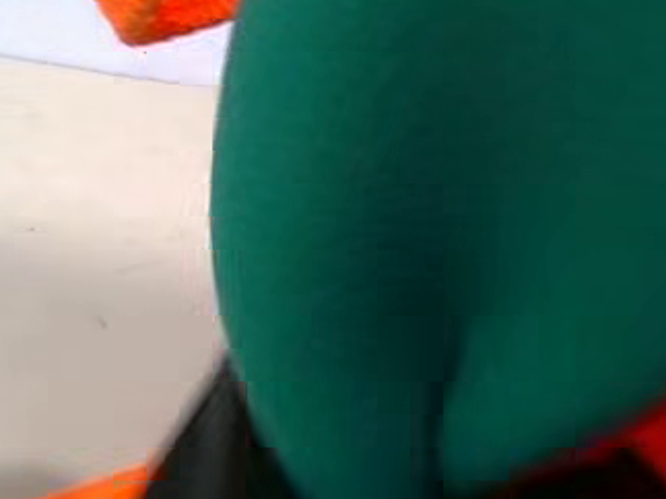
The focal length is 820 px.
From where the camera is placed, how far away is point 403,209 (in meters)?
0.055

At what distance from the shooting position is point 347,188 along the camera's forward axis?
2.16 inches

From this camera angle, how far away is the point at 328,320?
0.057 meters

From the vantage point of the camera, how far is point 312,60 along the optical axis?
0.178 ft

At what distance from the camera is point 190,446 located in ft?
0.208

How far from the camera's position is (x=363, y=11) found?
0.174 feet

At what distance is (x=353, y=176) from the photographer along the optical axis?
0.179ft

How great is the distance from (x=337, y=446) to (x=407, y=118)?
0.024 m

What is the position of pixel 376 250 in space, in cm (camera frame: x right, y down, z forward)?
(0.3, 0.0, 5.6)

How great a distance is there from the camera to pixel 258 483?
5.9cm

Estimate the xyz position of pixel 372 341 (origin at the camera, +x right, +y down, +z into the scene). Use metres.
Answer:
(0.003, 0.007, 0.057)

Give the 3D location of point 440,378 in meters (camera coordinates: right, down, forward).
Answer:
(0.008, 0.010, 0.059)

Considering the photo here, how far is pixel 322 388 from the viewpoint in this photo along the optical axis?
5.8cm
